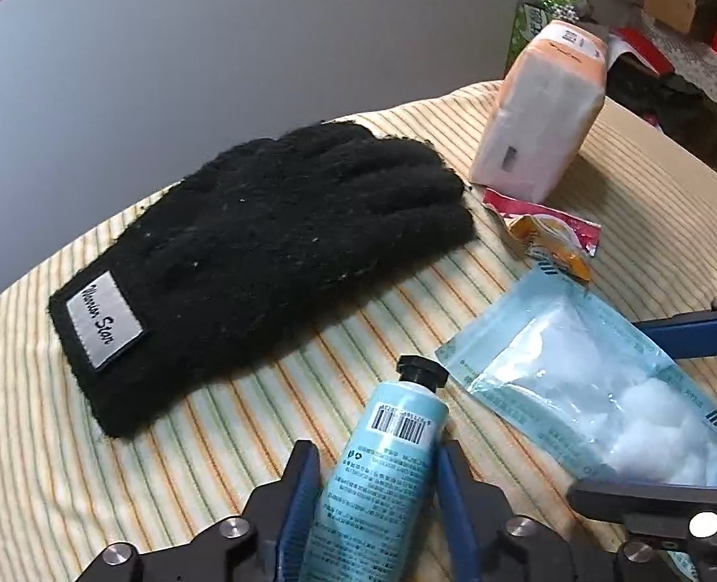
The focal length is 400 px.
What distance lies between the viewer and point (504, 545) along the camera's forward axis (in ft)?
0.227

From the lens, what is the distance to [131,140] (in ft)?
1.581

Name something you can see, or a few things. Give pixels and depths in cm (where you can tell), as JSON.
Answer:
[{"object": "light blue tube", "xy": [369, 515], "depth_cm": 10.6}, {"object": "striped tablecloth", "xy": [27, 502]}, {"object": "black knit glove", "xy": [255, 261], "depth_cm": 17.5}]

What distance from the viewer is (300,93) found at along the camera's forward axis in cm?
58.3

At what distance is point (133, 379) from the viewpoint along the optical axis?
148 mm

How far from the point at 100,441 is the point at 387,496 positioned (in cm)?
14.0

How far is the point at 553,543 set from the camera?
0.212ft

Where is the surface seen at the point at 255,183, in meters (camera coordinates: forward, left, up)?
(0.204, 0.054, 0.058)

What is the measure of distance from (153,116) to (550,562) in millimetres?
613

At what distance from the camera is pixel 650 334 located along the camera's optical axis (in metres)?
0.138

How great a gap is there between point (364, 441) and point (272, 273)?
0.274 ft

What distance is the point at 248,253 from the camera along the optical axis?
0.178 metres

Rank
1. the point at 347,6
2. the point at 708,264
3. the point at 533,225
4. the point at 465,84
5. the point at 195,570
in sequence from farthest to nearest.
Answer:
the point at 465,84, the point at 347,6, the point at 708,264, the point at 533,225, the point at 195,570

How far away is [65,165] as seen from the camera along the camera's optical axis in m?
0.438

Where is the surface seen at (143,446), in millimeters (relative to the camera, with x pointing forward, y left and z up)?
(152, 97, -66)

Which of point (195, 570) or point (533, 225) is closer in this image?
point (195, 570)

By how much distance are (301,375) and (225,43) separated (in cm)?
50.9

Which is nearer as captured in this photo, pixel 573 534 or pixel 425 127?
pixel 573 534
